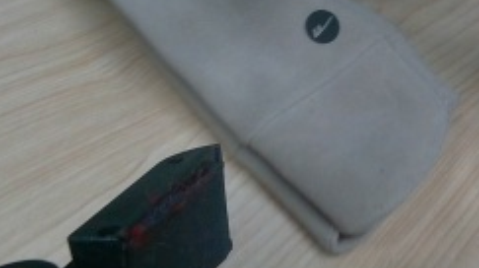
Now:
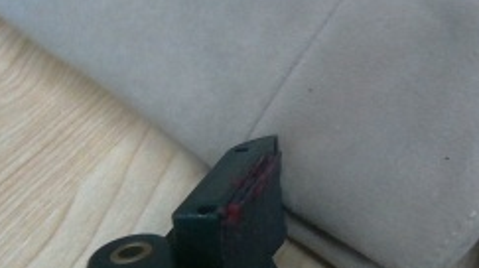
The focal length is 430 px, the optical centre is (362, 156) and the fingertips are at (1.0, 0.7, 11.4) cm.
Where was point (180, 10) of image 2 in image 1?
[248, 51]
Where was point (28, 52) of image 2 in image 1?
[133, 67]
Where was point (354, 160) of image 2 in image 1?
[329, 154]
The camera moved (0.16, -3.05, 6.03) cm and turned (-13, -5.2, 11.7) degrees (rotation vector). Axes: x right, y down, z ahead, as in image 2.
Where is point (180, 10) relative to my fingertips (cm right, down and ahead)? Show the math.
In image 1: (248, 51)
Lens distortion: small
With the camera's turn undone = (248, 51) rotated by (13, 5.2, -11.7) degrees = (251, -32)
Shift in x = 251 − 180 = 71 px
Pixels from centre = 251 − 362 = -111 px
Depth = (focal length × move right − pixels from centre × move ahead) / shift = (430 × 0.16 − (-111) × 6.03) / 71 = (68.8 − (-669.33)) / 71 = 738.13 / 71 = 10.4 cm
Right of the camera = (x − centre x) × depth / focal length = (180 − 362) × 10.4 / 430 = -4.4 cm
Down from the camera = (y − centre y) × depth / focal length = (10 − 156) × 10.4 / 430 = -3.5 cm
Offset = (right, down, depth) − fingertips = (-4.4, -3.5, 10.4) − (1.0, 0.7, 11.4) = (-5.4, -4.2, -1.0) cm
Is that point where the fingertips would close? no
